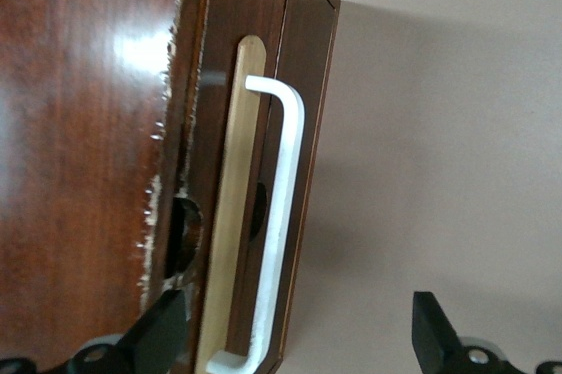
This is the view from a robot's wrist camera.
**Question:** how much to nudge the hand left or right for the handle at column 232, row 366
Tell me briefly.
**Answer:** It comes to 3.9 centimeters to the left.

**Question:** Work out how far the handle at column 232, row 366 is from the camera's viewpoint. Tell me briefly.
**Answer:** Looks like 21.0 centimeters.

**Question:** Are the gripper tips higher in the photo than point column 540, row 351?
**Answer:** Yes.

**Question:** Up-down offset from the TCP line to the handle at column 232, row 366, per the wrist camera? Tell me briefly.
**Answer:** Jog 5.1 centimeters down.

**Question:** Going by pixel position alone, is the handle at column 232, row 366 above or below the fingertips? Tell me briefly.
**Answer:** In the image, the handle at column 232, row 366 is below the fingertips.

